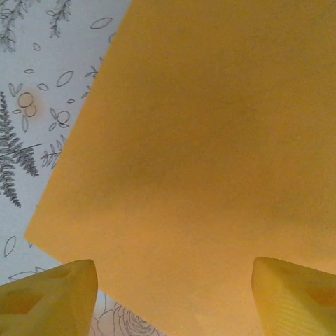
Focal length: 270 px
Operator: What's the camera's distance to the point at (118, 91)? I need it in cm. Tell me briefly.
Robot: Somewhere near 12.7 centimetres.
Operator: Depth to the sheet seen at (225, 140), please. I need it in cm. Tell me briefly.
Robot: I'd say 11.6 centimetres.
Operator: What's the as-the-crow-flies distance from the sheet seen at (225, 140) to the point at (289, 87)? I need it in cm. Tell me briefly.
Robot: Around 3.3 centimetres.
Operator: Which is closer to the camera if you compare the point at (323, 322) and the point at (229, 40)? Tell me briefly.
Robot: Should be the point at (323, 322).
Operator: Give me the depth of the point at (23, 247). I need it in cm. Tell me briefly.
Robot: It's 14.0 centimetres away.
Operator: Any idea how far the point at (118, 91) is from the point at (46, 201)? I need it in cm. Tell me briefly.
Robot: Around 6.5 centimetres, point to point.
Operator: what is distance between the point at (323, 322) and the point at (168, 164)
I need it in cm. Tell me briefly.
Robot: Somewhere around 8.1 centimetres.
